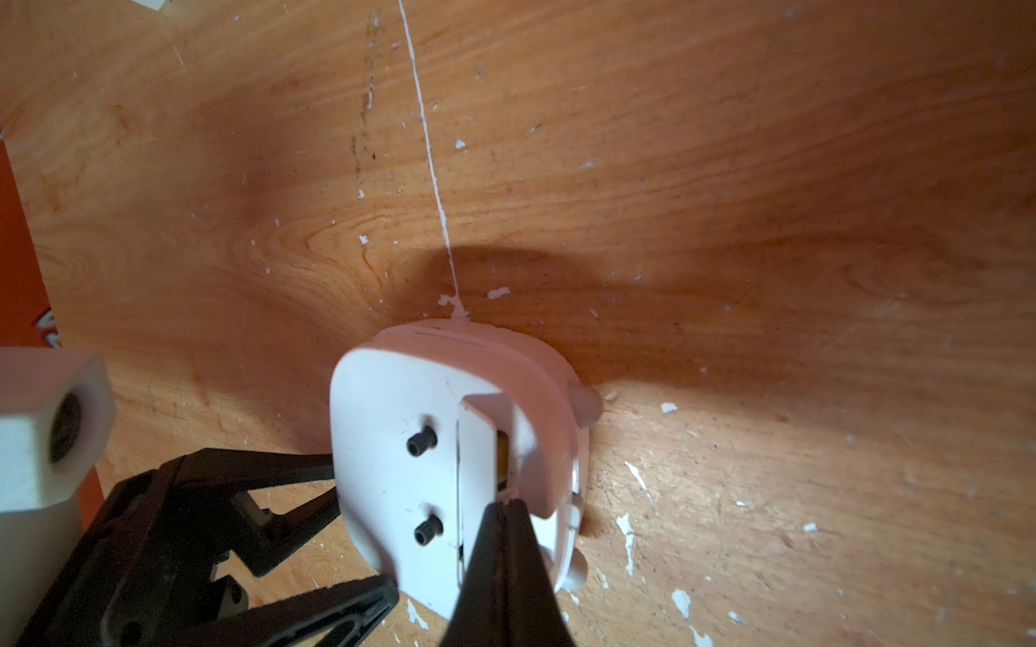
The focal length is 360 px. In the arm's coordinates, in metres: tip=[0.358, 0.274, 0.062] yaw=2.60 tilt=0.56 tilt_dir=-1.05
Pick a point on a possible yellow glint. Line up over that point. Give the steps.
Possible yellow glint: at (504, 448)
Spot straight below the gripper: (571, 436)
Error right in the image ~ -0.004 m
Error up in the image ~ 0.018 m (as if seen from straight overhead; perspective puts the point's pixel below the landing spot)
Image right, in the arm's axes = (cos(yaw), sin(yaw)) = (cos(2.60), sin(2.60)) = (-0.857, 0.516)
Image up, in the arm's axes = (-sin(yaw), cos(yaw)) = (-0.516, -0.857)
Move = error right * image right + error up * image up = -0.004 * (-0.857, 0.516) + 0.018 * (-0.516, -0.857) = (-0.006, -0.017) m
Target = tip + move = (0.358, 0.274) + (-0.006, -0.017) = (0.352, 0.257) m
Distance to move = sqrt((-0.006)**2 + (-0.017)**2) = 0.018 m
Already lined up (within 0.02 m)? 0.018 < 0.02, so yes
